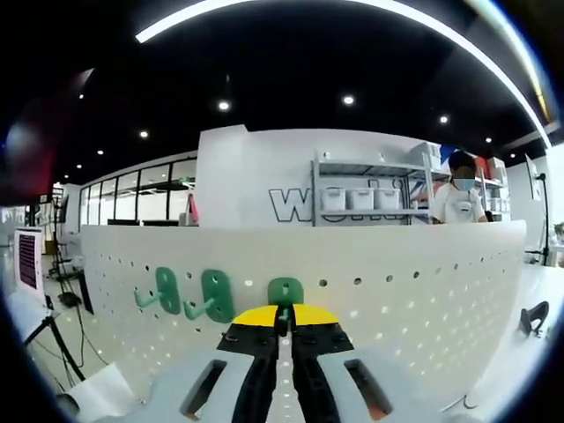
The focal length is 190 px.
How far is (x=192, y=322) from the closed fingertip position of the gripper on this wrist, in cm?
9.7

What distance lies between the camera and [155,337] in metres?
0.134

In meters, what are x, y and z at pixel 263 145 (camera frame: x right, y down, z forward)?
(-0.322, -1.076, 2.614)

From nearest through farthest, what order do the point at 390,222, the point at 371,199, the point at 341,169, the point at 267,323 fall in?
1. the point at 267,323
2. the point at 371,199
3. the point at 341,169
4. the point at 390,222

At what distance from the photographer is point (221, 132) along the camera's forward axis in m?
2.487

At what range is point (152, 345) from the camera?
0.135 m

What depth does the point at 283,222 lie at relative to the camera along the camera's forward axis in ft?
8.363

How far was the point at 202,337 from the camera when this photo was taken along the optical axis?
12.8 centimetres

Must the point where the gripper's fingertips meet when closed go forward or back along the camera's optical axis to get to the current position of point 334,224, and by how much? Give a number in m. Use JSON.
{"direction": "forward", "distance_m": 2.325}

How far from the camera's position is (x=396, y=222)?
7.797 ft

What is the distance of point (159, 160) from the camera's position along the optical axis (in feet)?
11.418

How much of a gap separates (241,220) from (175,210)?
1.701m

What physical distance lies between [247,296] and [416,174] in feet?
9.725

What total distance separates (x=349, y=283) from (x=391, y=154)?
3070 millimetres

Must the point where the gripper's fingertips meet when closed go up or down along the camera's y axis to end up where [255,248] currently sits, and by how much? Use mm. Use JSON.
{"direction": "up", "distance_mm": 35}

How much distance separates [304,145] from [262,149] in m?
0.624

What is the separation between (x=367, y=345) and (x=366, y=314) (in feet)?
0.107

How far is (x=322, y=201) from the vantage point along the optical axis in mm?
1971

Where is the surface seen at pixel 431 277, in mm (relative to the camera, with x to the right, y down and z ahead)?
(121, 49, 113)

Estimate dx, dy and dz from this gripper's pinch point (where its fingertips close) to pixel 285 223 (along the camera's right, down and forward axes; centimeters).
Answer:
(-0.7, 1.5, 242.0)

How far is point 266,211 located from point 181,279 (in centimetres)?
245.1

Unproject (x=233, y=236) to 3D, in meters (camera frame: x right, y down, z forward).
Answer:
(-0.035, 0.013, 0.126)

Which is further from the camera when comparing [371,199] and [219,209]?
[219,209]

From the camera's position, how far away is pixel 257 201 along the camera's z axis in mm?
2580

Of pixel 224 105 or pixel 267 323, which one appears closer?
pixel 267 323

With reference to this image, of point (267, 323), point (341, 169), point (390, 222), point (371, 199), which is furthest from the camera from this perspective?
point (390, 222)

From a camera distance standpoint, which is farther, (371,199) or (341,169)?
(341,169)
